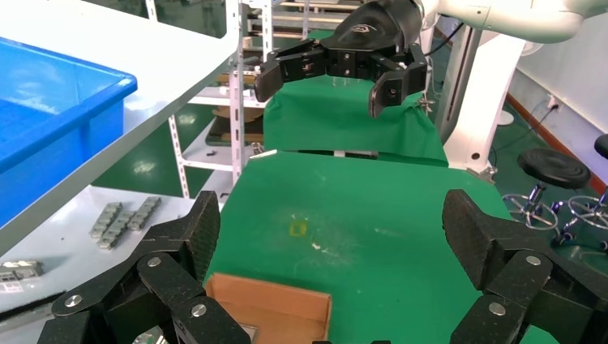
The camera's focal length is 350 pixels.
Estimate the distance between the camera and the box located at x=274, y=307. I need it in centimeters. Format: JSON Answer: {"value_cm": 50.9}
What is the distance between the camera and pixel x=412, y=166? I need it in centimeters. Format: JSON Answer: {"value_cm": 88.1}
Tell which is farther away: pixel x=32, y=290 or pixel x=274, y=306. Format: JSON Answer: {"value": "pixel x=32, y=290"}
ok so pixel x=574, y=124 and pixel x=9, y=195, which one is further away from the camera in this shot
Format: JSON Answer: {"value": "pixel x=574, y=124"}
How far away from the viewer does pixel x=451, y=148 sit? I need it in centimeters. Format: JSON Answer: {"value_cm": 186.9}
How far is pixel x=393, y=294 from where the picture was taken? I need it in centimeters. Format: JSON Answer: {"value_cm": 55.3}
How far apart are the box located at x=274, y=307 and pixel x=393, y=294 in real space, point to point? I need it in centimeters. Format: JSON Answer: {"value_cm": 19.0}
